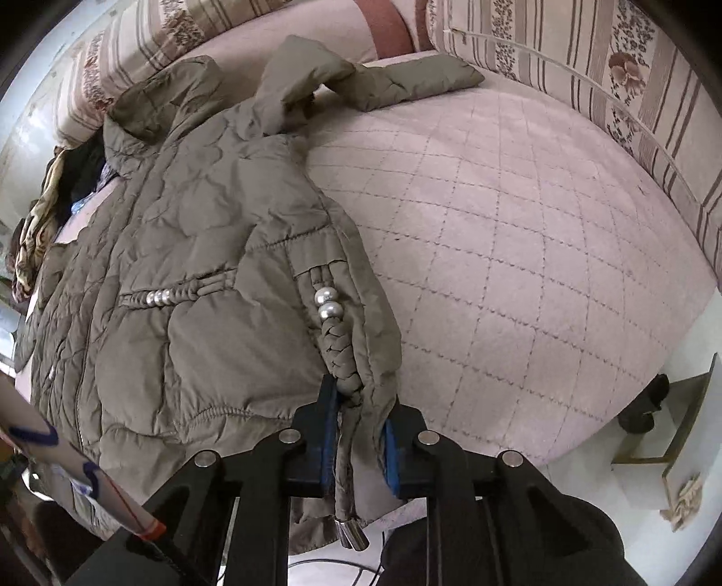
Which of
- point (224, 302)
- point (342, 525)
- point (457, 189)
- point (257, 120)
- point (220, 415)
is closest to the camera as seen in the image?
point (342, 525)

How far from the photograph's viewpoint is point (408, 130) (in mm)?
242

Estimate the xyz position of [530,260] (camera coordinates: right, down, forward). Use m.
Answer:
(0.109, -0.031, 0.149)

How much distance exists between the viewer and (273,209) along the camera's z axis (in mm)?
161

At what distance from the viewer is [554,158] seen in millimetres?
184

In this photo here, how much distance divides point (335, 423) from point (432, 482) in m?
0.039

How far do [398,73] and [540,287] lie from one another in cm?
35.8

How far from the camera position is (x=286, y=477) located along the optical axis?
63mm

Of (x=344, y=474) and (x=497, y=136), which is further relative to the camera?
(x=497, y=136)

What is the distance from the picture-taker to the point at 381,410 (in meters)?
0.108

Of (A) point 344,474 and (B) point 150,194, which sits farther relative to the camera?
(B) point 150,194

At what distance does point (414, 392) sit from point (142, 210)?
1.262 ft

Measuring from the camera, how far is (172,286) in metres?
0.160

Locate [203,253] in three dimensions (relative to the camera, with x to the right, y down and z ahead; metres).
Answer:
(-0.101, -0.038, 0.161)

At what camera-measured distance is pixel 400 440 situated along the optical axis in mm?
79

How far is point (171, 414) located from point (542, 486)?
17.3 centimetres

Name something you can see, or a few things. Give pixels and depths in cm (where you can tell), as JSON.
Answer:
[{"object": "coat", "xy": [190, 271], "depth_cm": 15.9}, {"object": "bed", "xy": [519, 253], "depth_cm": 15.3}, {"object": "braided cord", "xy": [339, 352]}]

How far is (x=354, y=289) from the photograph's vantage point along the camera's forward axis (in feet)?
0.447
